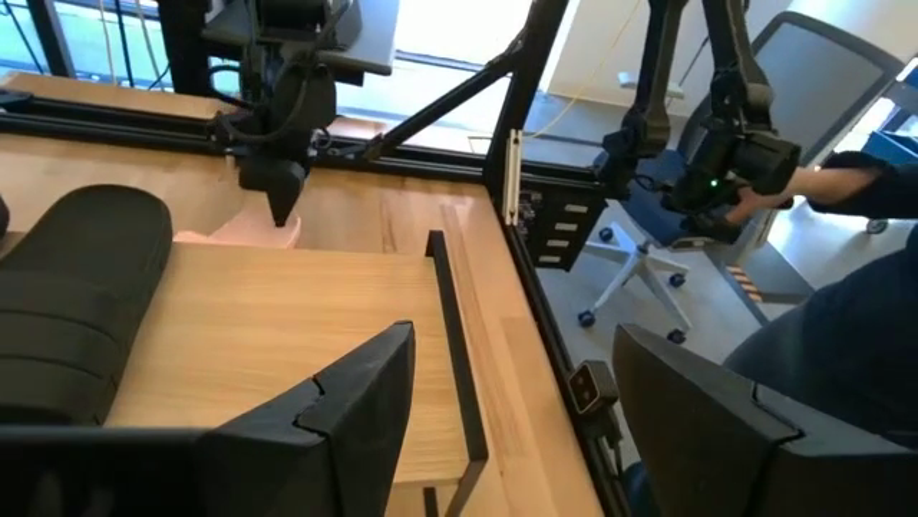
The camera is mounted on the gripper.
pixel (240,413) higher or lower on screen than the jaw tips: lower
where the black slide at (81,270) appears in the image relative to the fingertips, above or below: above
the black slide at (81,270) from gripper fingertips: 29 centimetres
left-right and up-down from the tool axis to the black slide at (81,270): left 24 centimetres, down 4 centimetres
